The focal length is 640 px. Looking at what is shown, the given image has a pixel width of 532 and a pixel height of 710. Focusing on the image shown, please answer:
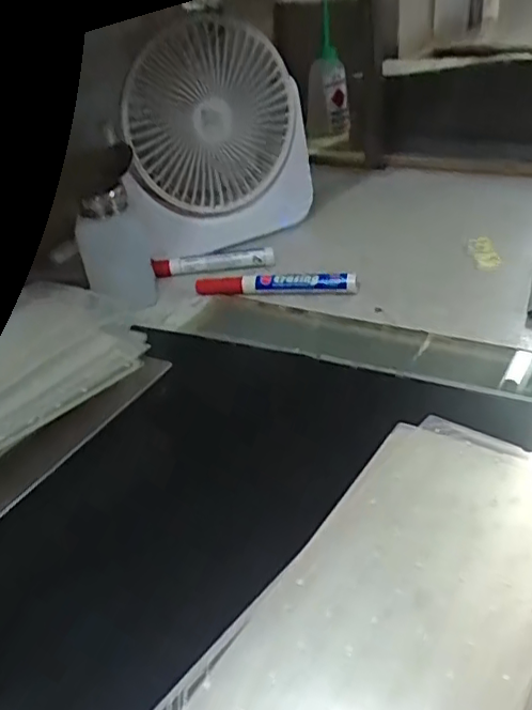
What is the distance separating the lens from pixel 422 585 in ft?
0.94

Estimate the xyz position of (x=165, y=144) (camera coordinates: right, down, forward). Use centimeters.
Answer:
(-9.3, -19.4, 60.1)

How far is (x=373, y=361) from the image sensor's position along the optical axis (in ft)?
1.48

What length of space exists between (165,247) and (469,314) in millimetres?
290

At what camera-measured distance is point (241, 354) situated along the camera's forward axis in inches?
19.21

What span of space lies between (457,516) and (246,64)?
44.1 cm

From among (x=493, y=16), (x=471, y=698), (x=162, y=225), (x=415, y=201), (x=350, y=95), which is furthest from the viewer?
(x=493, y=16)

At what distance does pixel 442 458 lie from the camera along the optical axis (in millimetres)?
347

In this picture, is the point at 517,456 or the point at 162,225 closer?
the point at 517,456

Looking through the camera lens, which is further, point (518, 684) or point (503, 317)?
point (503, 317)

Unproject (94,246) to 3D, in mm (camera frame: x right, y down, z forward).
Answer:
(-144, -91, 543)

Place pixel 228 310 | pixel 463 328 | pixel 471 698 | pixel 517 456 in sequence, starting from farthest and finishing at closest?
pixel 228 310
pixel 463 328
pixel 517 456
pixel 471 698

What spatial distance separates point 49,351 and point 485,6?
4.981 feet

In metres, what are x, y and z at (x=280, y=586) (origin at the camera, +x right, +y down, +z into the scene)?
(0.007, 0.107, 0.294)

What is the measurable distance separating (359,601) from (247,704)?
6.7 cm

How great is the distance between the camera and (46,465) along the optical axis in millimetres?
373

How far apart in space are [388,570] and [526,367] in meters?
0.20

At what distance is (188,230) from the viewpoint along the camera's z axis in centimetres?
62.4

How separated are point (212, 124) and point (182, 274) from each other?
13.9cm

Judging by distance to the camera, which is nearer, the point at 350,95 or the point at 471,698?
the point at 471,698

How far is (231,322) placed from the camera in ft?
1.72

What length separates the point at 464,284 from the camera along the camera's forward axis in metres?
0.55

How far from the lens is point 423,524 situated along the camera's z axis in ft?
1.03
